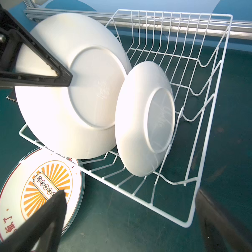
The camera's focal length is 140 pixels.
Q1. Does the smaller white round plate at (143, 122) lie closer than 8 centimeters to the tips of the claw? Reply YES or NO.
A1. NO

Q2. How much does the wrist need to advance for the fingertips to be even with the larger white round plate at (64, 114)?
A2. 89 millimeters

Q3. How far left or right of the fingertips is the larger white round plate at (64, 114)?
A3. left by 72 millimeters

